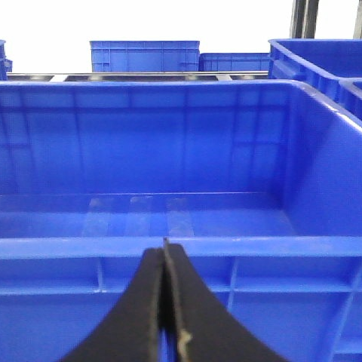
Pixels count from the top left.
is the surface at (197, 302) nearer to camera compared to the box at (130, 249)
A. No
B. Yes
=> B.
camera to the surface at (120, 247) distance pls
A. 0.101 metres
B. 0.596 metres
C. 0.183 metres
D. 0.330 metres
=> C.
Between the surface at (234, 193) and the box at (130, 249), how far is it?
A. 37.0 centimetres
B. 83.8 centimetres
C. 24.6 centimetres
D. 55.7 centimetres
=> A.
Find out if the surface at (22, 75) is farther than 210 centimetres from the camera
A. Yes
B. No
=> B.
